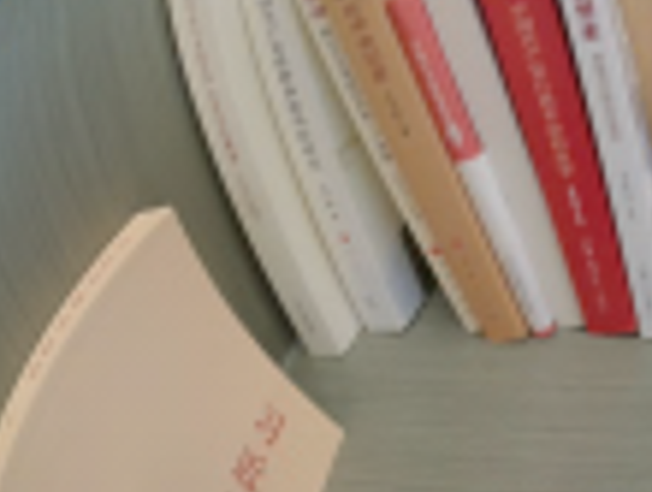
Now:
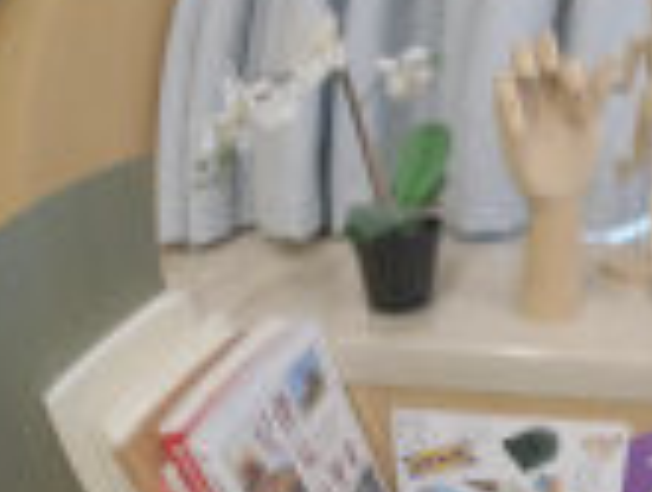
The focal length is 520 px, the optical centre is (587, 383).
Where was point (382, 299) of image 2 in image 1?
out of view
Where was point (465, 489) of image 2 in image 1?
out of view
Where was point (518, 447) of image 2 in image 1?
out of view
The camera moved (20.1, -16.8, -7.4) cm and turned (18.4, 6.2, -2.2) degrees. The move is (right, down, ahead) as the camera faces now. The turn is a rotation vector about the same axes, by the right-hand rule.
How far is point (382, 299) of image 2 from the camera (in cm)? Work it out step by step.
Match in image 1: out of view, so can't triangulate
Estimated depth ≈ 43.2 cm
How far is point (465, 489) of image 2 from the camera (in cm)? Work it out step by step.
Match in image 1: out of view, so can't triangulate
Estimated depth ≈ 45.8 cm
